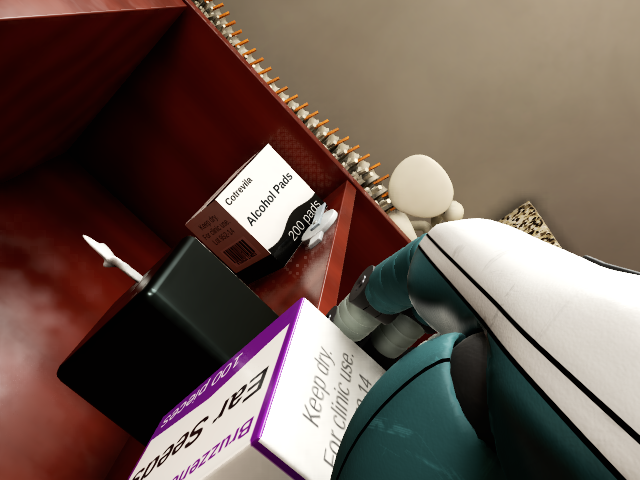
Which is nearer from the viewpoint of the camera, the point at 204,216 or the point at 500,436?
the point at 500,436

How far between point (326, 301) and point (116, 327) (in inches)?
7.88

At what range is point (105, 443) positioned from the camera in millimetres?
575

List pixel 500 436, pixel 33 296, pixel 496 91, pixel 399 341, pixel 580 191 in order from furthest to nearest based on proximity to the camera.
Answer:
1. pixel 580 191
2. pixel 496 91
3. pixel 33 296
4. pixel 399 341
5. pixel 500 436

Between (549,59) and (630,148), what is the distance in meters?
0.267

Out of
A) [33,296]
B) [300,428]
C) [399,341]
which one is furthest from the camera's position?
[33,296]

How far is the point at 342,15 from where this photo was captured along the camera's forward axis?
3.411 ft

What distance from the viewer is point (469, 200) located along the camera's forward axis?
1179 mm

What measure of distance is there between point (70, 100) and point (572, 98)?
945 mm

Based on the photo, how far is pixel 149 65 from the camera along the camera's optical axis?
2.433 feet

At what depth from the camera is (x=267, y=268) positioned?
682 mm

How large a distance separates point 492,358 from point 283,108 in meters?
0.703

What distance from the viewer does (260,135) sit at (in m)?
0.767

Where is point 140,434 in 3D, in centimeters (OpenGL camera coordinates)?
(-13.5, -14.6, -38.1)

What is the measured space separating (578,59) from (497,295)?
111.7cm

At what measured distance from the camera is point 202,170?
0.804m

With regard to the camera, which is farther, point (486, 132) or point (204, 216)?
point (486, 132)

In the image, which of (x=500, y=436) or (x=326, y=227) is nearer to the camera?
(x=500, y=436)

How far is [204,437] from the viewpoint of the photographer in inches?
6.04

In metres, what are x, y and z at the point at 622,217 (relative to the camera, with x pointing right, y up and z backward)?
(0.687, 0.051, -1.151)

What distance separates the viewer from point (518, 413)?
0.224 feet

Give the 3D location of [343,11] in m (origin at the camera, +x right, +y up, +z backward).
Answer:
(0.048, 0.467, -1.036)

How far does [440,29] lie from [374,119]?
22.4 cm
